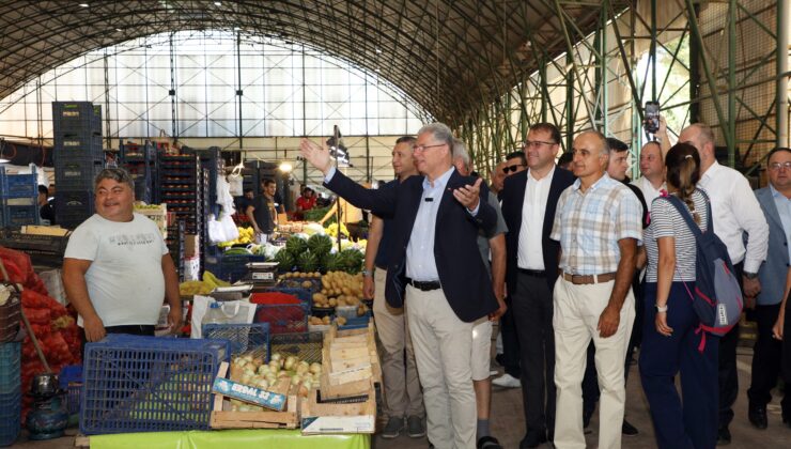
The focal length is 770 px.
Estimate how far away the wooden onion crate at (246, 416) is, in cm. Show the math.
Opposite edges: (213, 400), (300, 400)
True size ≈ 36.4 cm
Apparent size = 300 - 213 = 87 px
Depth = focal length * true size / apparent size = 770 * 36.4 / 87 = 322.2 cm
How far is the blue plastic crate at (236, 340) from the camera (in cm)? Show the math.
Opposite edges: (202, 336), (270, 338)
True size ≈ 38.0 cm
Apparent size = sqrt((270 - 202)^2 + (338 - 336)^2) = 68 px
Depth = focal length * true size / apparent size = 770 * 38.0 / 68 = 430.3 cm
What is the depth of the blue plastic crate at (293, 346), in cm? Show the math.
Opposite edges: (270, 343), (322, 347)
True size ≈ 31.0 cm
Apparent size = sqrt((322 - 270)^2 + (347 - 343)^2) = 52 px
Depth = focal length * true size / apparent size = 770 * 31.0 / 52 = 459.0 cm
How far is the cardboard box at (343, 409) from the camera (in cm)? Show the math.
Opposite edges: (300, 408), (376, 408)
True size ≈ 31.9 cm
Apparent size = 376 - 300 = 76 px
Depth = focal length * true size / apparent size = 770 * 31.9 / 76 = 323.2 cm
